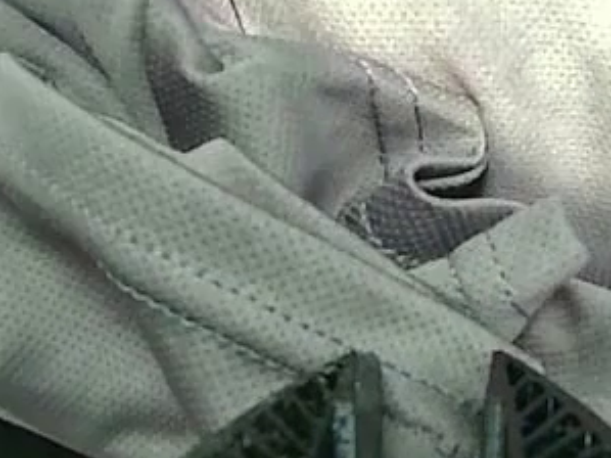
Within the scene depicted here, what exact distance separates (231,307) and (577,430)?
0.061m

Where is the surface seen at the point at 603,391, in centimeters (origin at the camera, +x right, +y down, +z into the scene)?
(4.9, 2.7, 14.9)

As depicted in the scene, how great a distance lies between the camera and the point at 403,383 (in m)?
0.147

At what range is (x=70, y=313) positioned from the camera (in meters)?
0.160

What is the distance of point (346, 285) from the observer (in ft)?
0.480

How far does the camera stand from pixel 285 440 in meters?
0.119

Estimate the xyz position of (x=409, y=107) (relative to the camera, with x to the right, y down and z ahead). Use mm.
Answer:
(17, -20, 151)

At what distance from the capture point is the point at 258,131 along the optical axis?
0.151 metres

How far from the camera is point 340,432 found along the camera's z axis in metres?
0.127

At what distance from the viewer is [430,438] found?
0.147m

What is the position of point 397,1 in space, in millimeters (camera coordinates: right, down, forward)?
(15, -37, 149)

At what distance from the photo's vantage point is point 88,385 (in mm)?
160

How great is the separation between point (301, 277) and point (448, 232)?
26 mm

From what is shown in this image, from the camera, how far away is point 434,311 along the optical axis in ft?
0.474
